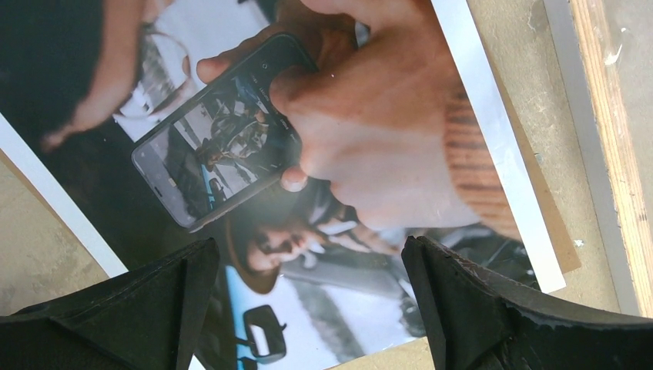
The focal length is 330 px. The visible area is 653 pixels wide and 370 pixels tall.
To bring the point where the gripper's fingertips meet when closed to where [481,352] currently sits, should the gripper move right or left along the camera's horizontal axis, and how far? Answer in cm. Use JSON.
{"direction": "right", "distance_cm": 4.7}

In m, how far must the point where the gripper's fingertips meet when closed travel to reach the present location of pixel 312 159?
0.08

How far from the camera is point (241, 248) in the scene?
237mm

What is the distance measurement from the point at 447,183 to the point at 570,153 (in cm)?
7.5

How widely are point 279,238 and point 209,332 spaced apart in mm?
109

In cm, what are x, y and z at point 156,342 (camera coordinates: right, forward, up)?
(-5.1, 9.6, -4.5)

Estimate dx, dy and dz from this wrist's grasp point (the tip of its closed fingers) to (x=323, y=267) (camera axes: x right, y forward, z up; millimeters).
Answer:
(2, 89, -31)

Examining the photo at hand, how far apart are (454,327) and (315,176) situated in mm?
132

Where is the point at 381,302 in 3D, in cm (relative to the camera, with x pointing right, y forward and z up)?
(3.7, 24.4, -8.4)

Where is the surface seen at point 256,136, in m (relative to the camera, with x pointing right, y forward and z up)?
(-0.048, 0.209, 0.033)

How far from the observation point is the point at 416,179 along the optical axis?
211 mm

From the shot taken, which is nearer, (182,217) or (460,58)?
(460,58)

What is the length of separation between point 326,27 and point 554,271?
0.717 feet

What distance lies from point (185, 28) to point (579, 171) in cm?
25.1

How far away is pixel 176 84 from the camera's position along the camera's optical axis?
20.1cm

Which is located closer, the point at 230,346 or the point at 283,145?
the point at 283,145

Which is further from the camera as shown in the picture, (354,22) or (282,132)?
(282,132)

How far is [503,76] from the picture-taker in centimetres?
18.7

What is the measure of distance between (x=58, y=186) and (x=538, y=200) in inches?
12.82

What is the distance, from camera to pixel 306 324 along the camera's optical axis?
0.26m

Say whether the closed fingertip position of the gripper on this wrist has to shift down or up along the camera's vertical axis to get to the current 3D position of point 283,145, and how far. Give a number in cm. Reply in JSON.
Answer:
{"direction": "up", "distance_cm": 5.2}

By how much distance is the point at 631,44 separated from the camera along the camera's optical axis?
179mm

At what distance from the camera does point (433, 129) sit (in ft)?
0.66

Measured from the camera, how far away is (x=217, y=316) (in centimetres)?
26.1

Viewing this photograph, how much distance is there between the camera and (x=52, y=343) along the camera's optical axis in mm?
61

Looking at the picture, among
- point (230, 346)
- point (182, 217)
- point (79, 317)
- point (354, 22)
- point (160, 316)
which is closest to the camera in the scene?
point (79, 317)

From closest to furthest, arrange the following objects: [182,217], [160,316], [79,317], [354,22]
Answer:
1. [79,317]
2. [160,316]
3. [354,22]
4. [182,217]
